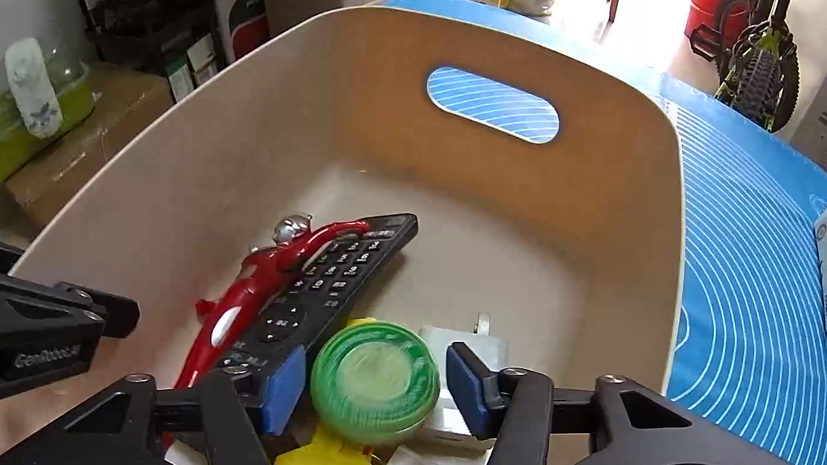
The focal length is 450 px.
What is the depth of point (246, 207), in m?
0.240
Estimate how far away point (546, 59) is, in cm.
20.6
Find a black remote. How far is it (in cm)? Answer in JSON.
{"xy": [326, 300], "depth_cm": 19.9}
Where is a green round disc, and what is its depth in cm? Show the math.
Position in the image: (376, 382)
Opposite edges: (325, 344), (423, 419)
Apparent size = √((423 - 325)² + (419 - 344)²) = 123 px
Actual size ≈ 4.6 cm
Distance = focal length · actual size / apparent size = 450 · 4.6 / 123 = 16.8 cm
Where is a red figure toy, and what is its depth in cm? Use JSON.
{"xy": [269, 268], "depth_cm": 21.9}
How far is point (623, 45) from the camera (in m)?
1.424
